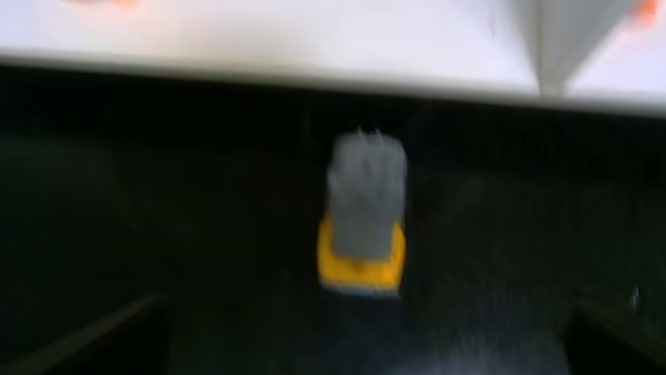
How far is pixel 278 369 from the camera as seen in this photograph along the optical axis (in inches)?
11.24

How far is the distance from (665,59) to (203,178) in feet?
1.050

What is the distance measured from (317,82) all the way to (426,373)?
0.683 feet

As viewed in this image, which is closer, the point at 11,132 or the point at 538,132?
the point at 538,132

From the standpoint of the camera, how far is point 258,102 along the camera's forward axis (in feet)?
1.143

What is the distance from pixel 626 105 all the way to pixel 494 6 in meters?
0.095

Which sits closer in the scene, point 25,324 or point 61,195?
point 25,324

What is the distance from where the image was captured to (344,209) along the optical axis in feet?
0.816

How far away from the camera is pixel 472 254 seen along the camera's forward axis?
0.983ft

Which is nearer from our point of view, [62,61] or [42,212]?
[62,61]

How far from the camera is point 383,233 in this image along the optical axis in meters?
0.247

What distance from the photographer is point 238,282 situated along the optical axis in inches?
12.08

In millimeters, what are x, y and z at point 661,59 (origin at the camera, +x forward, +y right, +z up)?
(229, 189, 73)

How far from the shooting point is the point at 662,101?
0.223 meters

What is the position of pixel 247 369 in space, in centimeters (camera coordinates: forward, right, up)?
(28.7, -6.1, -13.0)

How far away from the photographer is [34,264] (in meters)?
0.323

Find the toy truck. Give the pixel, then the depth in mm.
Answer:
(365, 219), 247 mm

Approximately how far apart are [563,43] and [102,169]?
34.5 cm
